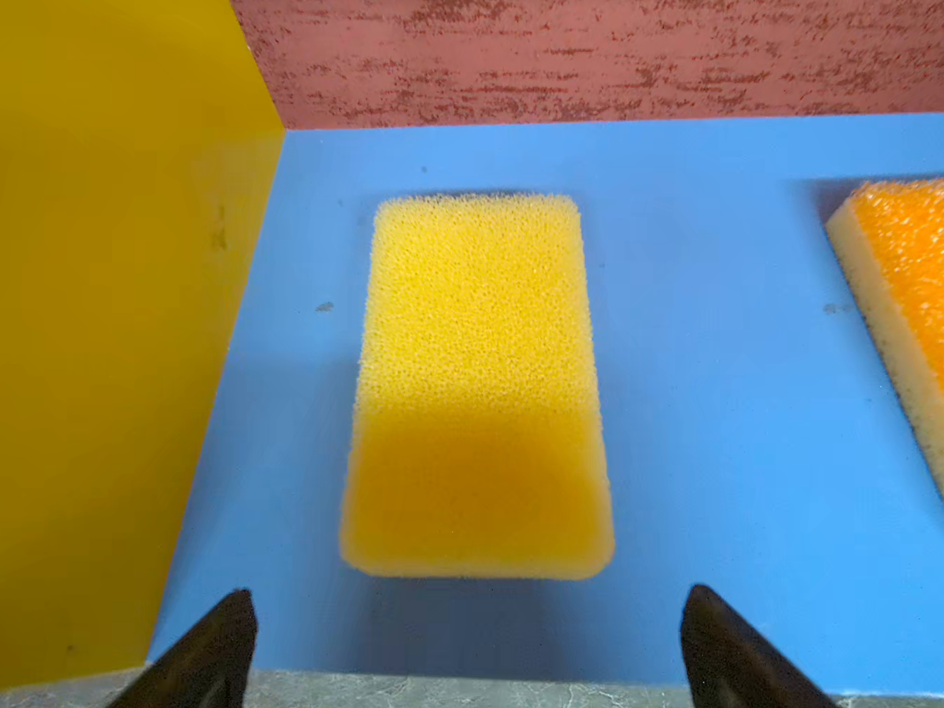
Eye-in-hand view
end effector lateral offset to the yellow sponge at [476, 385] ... Right 0.4 cm
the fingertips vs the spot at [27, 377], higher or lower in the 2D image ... Lower
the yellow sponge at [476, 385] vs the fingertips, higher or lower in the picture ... Higher
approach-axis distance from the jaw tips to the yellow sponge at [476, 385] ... 5.6 cm
